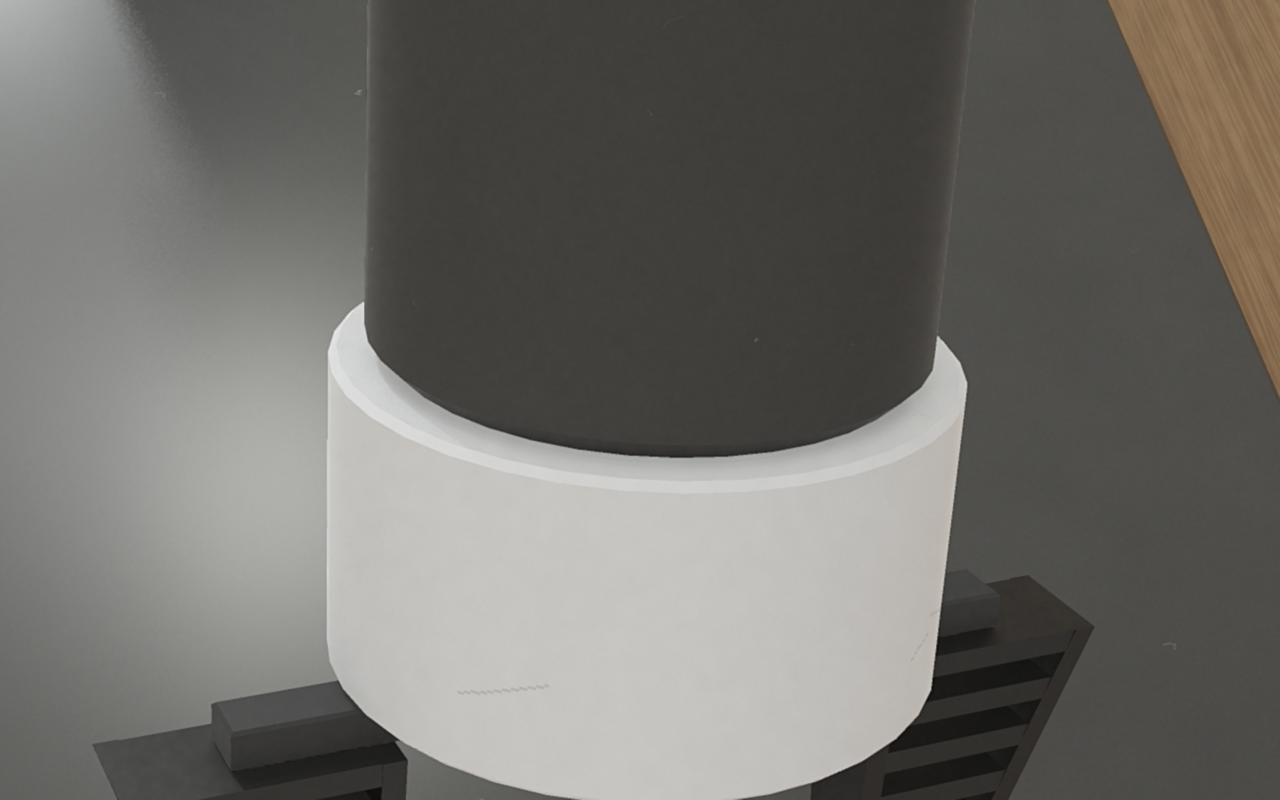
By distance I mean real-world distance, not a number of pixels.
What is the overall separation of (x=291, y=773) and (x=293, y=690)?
0.041 feet

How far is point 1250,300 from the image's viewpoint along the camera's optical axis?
1193mm

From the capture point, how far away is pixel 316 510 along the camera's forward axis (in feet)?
1.865

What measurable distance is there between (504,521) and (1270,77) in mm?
920

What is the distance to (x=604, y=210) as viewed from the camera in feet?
0.870

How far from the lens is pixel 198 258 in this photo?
0.613 meters

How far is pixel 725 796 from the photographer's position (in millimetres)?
291

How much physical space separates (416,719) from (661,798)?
33 millimetres

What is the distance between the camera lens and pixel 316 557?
1.840 ft

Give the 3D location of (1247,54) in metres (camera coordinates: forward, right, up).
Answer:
(1.149, 0.296, 0.168)

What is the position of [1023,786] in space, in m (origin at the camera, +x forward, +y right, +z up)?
(0.527, 0.086, -0.086)

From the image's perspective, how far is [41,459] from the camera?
0.576m

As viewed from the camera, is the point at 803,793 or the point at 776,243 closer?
the point at 776,243

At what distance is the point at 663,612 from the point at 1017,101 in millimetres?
396

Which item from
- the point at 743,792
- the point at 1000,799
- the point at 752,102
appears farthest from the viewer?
the point at 1000,799

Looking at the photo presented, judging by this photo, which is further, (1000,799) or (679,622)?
(1000,799)

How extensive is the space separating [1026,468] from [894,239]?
0.308 metres

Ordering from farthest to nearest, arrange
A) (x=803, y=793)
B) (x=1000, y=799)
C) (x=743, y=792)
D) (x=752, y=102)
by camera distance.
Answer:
(x=803, y=793) > (x=1000, y=799) > (x=743, y=792) > (x=752, y=102)

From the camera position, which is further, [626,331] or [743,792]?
[743,792]

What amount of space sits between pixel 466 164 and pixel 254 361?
33.3 cm

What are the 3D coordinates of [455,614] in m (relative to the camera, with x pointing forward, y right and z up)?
(0.287, -0.022, -0.026)

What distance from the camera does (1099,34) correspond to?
0.662 m

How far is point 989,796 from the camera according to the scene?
36.2 centimetres
